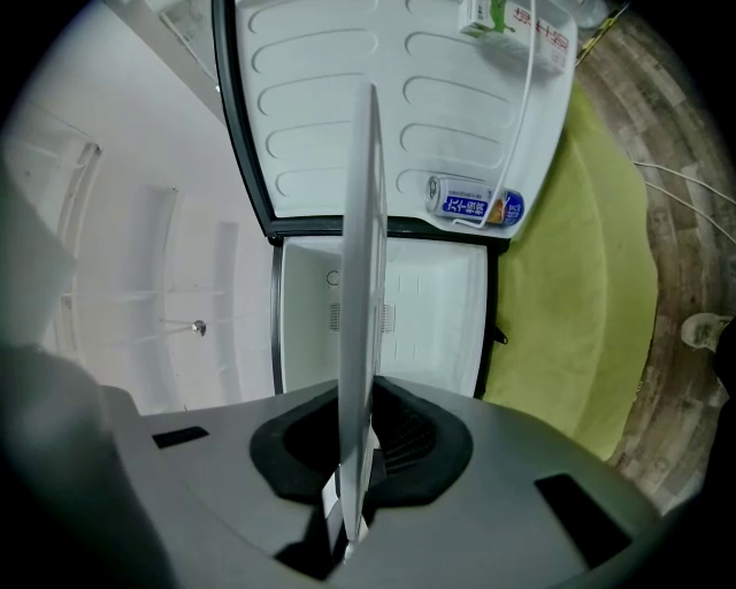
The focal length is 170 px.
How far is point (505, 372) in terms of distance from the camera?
0.900ft

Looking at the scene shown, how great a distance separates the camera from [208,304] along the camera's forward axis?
1917mm

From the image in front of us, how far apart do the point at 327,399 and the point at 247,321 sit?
3.097m

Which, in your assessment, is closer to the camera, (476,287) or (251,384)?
(476,287)

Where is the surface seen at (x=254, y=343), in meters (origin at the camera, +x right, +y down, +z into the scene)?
(-1.897, 0.882, 2.569)

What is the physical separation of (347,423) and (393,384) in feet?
0.112

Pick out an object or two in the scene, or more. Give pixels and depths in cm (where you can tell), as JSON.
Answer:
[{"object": "shelf", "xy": [359, 288], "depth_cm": 6.5}, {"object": "carton", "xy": [518, 24]}, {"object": "can", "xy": [474, 206], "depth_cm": 17.6}]

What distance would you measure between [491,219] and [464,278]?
19.8 centimetres

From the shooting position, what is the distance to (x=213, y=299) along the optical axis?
2013 millimetres

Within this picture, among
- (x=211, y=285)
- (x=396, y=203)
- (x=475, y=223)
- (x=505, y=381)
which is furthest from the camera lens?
(x=211, y=285)

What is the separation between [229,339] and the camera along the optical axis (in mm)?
2303

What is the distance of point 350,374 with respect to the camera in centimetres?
6.7

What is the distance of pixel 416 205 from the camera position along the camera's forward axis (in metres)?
0.222

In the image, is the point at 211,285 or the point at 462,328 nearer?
the point at 462,328

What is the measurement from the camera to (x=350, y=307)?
0.214 ft

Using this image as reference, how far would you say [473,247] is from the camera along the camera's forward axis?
0.312 m

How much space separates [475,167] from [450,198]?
0.073 meters

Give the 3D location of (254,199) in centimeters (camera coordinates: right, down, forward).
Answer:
(-17.3, -14.1, 22.1)
